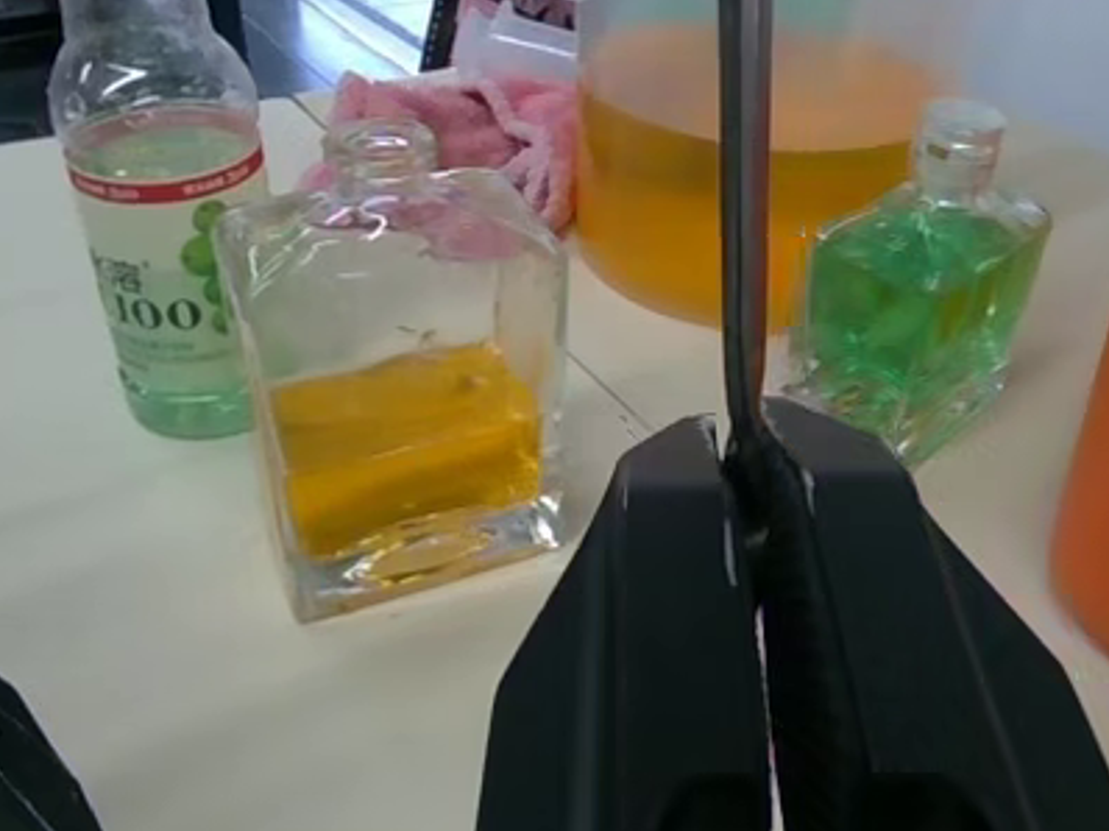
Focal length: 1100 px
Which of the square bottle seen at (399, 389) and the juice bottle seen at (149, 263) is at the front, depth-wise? The square bottle is the nearer one.
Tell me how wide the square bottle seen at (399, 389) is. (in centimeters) 9 centimeters wide.
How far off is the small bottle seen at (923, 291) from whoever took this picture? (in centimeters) 39 centimeters.
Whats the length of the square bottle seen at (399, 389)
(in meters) Estimated 0.15 meters.
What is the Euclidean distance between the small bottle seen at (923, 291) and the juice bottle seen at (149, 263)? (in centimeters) The distance is about 27 centimeters.
